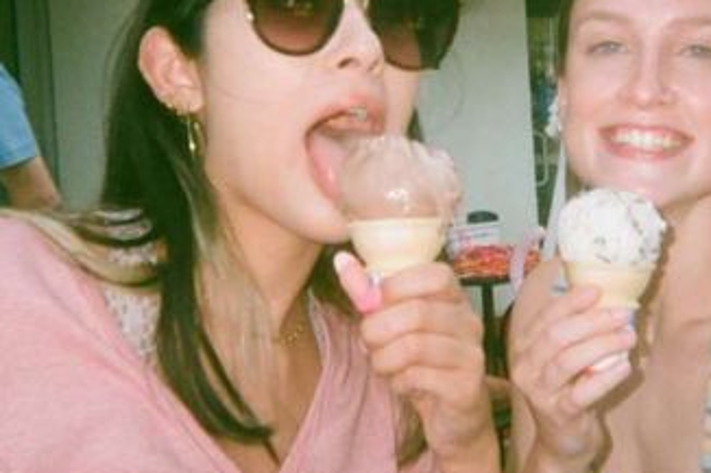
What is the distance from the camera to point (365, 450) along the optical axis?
5.54 feet

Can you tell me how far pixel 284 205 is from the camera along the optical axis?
1647mm

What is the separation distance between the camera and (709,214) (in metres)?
1.87

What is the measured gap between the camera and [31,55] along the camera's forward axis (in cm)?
564

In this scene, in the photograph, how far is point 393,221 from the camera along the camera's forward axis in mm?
1542

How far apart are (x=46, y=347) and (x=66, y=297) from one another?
0.31ft

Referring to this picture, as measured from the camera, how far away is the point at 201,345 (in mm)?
1581

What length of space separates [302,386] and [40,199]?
2165 mm

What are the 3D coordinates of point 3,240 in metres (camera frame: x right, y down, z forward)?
(-0.50, 0.00, 1.51)

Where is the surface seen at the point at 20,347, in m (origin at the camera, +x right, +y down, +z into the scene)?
(-0.43, 0.14, 1.39)

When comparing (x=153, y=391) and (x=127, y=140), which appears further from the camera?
(x=127, y=140)

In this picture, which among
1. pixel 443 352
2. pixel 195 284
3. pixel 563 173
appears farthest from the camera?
pixel 563 173

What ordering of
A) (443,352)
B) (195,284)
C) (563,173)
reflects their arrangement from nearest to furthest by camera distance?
1. (443,352)
2. (195,284)
3. (563,173)

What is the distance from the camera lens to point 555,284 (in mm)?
2049

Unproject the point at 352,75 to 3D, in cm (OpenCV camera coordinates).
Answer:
(0, -26, 164)

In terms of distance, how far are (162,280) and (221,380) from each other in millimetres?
185

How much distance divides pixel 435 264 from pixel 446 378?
0.16 m

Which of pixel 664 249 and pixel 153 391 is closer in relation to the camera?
pixel 153 391

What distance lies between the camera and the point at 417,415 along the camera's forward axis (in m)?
1.75

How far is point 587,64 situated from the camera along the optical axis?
6.18ft

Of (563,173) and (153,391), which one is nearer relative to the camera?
(153,391)

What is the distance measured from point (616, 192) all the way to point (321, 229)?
1.68 feet

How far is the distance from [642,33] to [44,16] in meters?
4.51
